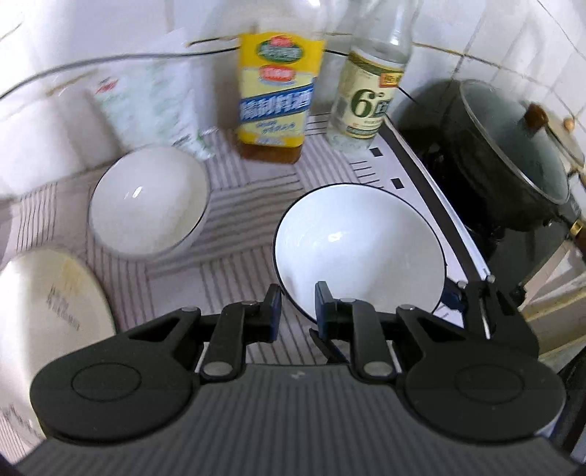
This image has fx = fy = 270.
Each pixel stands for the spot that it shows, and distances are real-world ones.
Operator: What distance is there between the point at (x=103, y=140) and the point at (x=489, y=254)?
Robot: 23.5 inches
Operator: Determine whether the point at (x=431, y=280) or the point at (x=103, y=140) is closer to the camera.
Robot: The point at (x=431, y=280)
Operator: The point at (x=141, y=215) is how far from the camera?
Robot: 9.7 inches
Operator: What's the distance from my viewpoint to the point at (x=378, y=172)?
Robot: 13.3 inches
